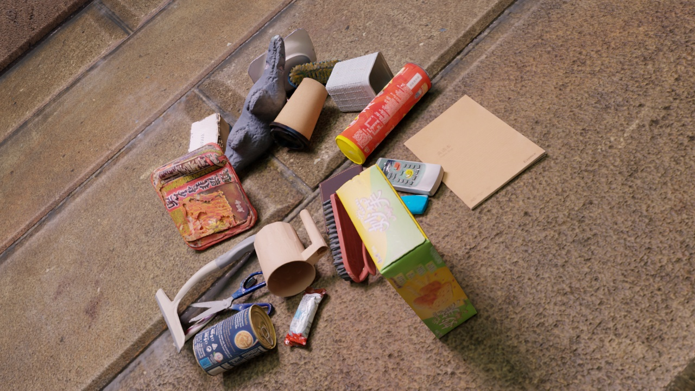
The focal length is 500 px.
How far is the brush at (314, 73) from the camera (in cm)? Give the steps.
Edges: (288, 81), (340, 60)
Actual size parallel to the image plane ≈ 12.6 cm
Apparent size = √((340 - 288)² + (81 - 60)²) = 56 px
Depth = focal length · actual size / apparent size = 500 · 12.6 / 56 = 112.5 cm
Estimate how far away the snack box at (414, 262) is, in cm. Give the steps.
Edges: (351, 178), (453, 328)
Actual size parallel to the image plane ≈ 24.4 cm
Apparent size = √((453 - 351)² + (328 - 178)²) = 181 px
Depth = focal length · actual size / apparent size = 500 · 24.4 / 181 = 67.4 cm
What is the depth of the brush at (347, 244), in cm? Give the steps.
Edges: (324, 203), (364, 281)
Actual size parallel to the image plane ≈ 14.1 cm
Apparent size = √((364 - 324)² + (281 - 203)²) = 88 px
Depth = focal length · actual size / apparent size = 500 · 14.1 / 88 = 80.1 cm
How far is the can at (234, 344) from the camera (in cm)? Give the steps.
Edges: (196, 359), (272, 321)
Actual size parallel to the image plane ≈ 13.5 cm
Apparent size = √((272 - 196)² + (359 - 321)²) = 85 px
Depth = focal length · actual size / apparent size = 500 · 13.5 / 85 = 79.4 cm
